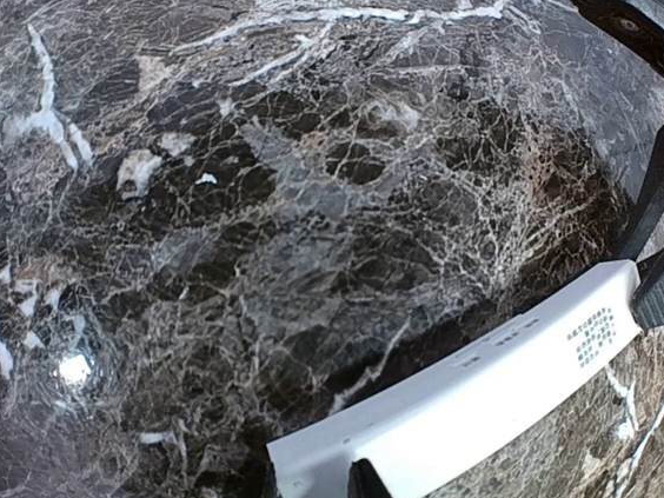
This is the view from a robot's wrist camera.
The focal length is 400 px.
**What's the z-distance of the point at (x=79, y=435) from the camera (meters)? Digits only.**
0.099

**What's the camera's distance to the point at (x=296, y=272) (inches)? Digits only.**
4.8

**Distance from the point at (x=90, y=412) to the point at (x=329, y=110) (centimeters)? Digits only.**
12.5

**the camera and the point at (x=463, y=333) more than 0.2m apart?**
no

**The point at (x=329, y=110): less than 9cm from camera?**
no

